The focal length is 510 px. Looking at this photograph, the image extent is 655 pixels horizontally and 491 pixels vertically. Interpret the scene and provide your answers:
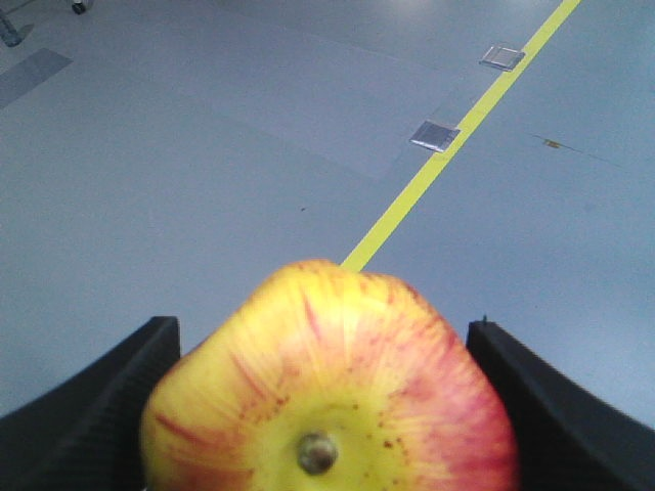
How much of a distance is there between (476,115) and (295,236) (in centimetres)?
71.4

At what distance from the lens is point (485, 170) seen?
146.9cm

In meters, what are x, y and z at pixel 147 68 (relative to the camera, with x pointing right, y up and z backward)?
(-0.737, 0.659, -2.096)

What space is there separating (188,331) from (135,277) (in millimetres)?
259

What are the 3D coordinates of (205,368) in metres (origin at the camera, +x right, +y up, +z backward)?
(-0.023, -0.026, -0.094)

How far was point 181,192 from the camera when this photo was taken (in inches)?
62.98

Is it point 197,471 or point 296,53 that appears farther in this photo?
point 296,53

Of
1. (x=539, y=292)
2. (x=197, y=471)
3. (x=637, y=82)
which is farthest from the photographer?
(x=637, y=82)

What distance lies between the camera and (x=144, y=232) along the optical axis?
1.51 m

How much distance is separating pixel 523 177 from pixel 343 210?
0.51m

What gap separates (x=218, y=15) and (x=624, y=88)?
1.66m

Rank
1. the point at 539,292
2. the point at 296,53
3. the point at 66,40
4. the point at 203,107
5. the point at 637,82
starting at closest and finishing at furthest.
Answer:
1. the point at 539,292
2. the point at 637,82
3. the point at 203,107
4. the point at 296,53
5. the point at 66,40

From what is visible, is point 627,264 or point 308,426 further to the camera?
point 627,264

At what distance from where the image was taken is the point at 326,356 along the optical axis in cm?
9.3

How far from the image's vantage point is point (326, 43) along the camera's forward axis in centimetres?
201.4

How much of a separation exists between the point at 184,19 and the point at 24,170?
99.9 cm

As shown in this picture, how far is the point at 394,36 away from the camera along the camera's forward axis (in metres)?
1.97

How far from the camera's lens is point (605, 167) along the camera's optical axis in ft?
4.63

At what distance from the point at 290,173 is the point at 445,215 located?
0.50 m

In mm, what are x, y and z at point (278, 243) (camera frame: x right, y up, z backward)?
(-136, -44, -1413)

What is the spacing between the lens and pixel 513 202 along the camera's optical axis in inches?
54.40

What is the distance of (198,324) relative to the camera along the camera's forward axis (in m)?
1.29

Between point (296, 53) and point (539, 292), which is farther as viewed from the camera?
point (296, 53)
